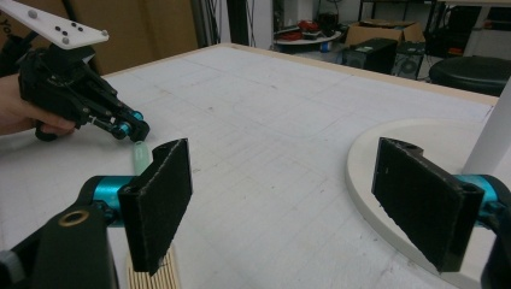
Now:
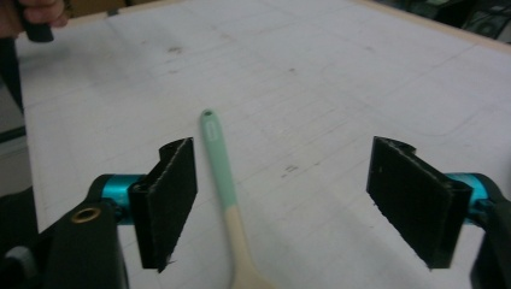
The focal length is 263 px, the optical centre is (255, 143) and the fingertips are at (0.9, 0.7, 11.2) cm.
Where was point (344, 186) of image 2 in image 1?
[231, 176]
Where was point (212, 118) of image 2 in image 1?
[141, 146]
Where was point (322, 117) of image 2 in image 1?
[226, 136]
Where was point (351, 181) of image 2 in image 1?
[237, 173]
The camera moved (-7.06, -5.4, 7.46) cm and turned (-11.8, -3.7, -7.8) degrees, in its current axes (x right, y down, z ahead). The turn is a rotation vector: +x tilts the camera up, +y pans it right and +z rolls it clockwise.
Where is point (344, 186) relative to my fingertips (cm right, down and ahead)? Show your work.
Match in image 1: (231, 176)
Lens distortion: small
Without the rotation = (231, 176) rotated by (11.8, 3.7, 7.8) degrees = (248, 119)
Parallax in x = 248 - 344 = -96 px
Pixels from centre = 248 - 255 = -7 px
Depth = (focal length · move right - pixels from centre · move ahead) / parallax = (263 · (-7.06) - (-7) · 7.46) / (-96) = (-1856.78 - (-52.22)) / (-96) = -1804.56 / (-96) = 18.8 cm
Right of the camera = (x - centre x) · depth / focal length = (344 - 255) · 18.8 / 263 = 6.4 cm
Down from the camera = (y - centre y) · depth / focal length = (186 - 143) · 18.8 / 263 = 3.1 cm
From the fingertips = (right, down, depth) - fingertips = (6.4, 3.1, 18.8) - (0.9, 0.7, 11.2) = (5.5, 2.4, 7.6) cm
Between the fingers? no
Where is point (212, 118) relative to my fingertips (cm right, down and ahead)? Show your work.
Match in image 1: (141, 146)
Lens distortion: small
Without the rotation = (141, 146) rotated by (11.8, 3.7, 7.8) degrees = (162, 77)
Parallax in x = 162 - 212 = -50 px
Pixels from centre = 162 - 255 = -93 px
Depth = (focal length · move right - pixels from centre · move ahead) / parallax = (263 · (-7.06) - (-93) · 7.46) / (-50) = (-1856.78 - (-693.78)) / (-50) = -1163 / (-50) = 23.3 cm
Right of the camera = (x - centre x) · depth / focal length = (212 - 255) · 23.3 / 263 = -3.8 cm
Down from the camera = (y - centre y) · depth / focal length = (118 - 143) · 23.3 / 263 = -2.2 cm
From the fingertips = (right, down, depth) - fingertips = (-3.8, -2.2, 23.3) - (0.9, 0.7, 11.2) = (-4.7, -2.9, 12.1) cm
Between the fingers? no
